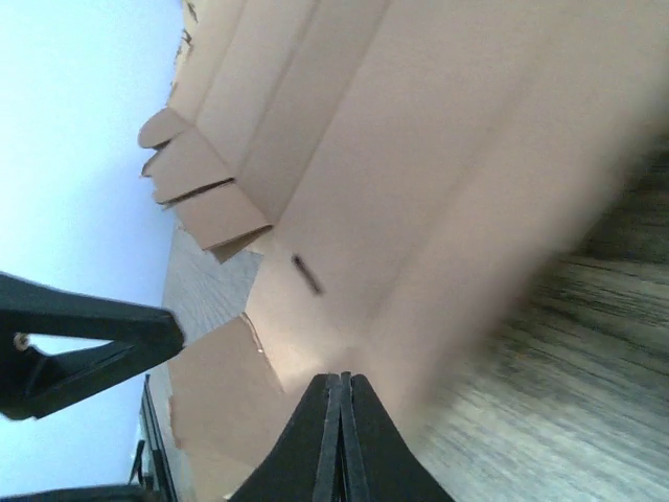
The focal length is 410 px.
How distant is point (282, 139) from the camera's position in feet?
0.843

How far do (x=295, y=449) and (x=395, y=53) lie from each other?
17.1 centimetres

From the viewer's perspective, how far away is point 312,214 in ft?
0.759

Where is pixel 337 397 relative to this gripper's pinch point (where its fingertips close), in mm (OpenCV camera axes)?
(-1, -6, -15)

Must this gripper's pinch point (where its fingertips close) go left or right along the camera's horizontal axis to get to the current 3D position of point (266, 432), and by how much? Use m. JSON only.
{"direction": "left", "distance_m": 0.040}

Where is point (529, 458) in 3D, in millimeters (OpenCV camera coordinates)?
(56, 59, 115)

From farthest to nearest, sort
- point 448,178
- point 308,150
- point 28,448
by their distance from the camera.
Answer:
point 28,448 > point 308,150 > point 448,178

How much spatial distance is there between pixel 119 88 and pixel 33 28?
12.4 centimetres

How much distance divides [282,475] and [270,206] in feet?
0.724

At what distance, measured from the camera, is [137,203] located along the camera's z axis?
676 mm

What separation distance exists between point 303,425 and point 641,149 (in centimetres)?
10.4

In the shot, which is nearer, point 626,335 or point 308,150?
point 626,335

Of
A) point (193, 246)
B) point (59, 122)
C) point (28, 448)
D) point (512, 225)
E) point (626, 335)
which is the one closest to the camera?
point (626, 335)

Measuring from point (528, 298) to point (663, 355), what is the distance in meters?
0.035

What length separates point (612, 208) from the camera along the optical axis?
0.105 metres

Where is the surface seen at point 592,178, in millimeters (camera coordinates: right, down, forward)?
(71, -20, 110)

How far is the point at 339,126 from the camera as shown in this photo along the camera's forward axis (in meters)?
0.214

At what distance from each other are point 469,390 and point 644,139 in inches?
3.47

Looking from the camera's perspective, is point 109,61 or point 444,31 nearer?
point 444,31

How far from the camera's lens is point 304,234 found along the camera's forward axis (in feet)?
0.777

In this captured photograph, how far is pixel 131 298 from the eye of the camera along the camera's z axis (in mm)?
693

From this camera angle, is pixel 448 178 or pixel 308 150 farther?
pixel 308 150

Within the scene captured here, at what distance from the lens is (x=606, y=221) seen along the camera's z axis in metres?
0.105

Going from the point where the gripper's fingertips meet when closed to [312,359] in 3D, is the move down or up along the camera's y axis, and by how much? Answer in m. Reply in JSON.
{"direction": "down", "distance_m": 0.024}

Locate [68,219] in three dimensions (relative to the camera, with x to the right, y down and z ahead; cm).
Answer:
(-41.2, -5.0, 63.0)

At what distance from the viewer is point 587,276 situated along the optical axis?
0.108 metres

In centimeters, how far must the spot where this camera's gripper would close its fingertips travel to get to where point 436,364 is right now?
6.5
